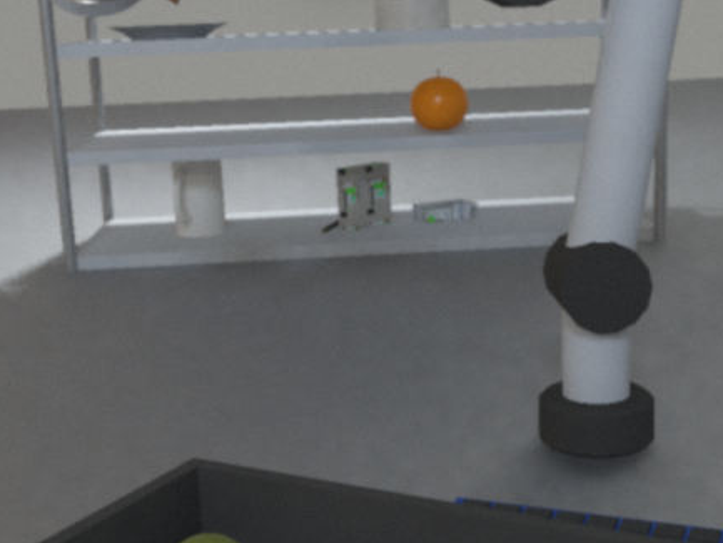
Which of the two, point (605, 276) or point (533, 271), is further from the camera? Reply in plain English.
Probably point (533, 271).
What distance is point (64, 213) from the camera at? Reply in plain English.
Estimated at 59.1 inches.
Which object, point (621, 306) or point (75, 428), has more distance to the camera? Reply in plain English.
Probably point (75, 428).
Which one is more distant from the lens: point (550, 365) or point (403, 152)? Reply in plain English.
Point (403, 152) lies farther out.
